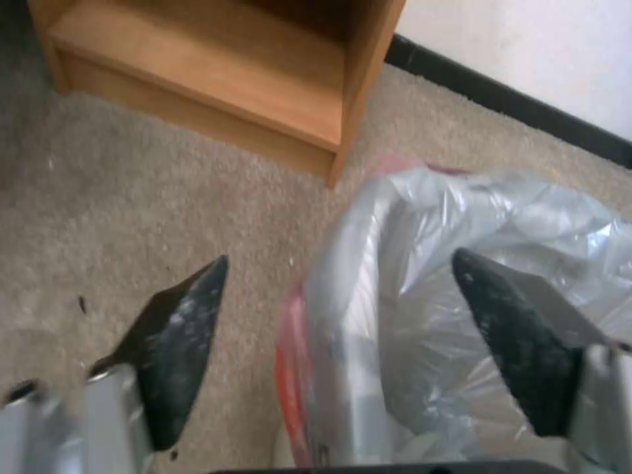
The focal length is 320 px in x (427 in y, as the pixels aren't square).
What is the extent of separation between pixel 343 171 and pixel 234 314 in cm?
26.5

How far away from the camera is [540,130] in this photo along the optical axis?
31.62 inches

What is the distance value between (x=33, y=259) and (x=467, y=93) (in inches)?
32.91

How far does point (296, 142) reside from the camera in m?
0.480

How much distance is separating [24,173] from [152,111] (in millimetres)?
161

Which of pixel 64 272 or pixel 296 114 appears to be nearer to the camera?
pixel 64 272

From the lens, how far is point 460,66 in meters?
0.726

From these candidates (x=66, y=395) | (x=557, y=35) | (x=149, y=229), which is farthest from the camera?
(x=557, y=35)

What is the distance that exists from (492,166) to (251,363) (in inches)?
23.77

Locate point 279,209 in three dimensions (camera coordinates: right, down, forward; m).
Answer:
(-0.055, -0.036, 0.478)

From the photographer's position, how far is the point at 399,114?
67.1 cm

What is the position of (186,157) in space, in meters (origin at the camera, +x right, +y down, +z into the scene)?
(-0.187, -0.092, 0.462)

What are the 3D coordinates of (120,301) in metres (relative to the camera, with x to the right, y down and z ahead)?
(-0.223, 0.051, 0.363)

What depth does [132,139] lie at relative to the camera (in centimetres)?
44.5

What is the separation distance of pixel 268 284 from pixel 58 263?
0.238 metres

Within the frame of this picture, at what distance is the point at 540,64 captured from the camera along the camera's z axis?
71.2cm

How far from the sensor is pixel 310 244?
1.539ft

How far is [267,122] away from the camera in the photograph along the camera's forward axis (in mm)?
454

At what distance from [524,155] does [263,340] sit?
69.3cm

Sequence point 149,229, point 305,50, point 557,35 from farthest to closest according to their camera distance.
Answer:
point 557,35, point 305,50, point 149,229

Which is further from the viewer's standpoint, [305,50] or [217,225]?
[305,50]

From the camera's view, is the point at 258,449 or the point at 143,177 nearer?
the point at 258,449

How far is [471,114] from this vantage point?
29.60 inches
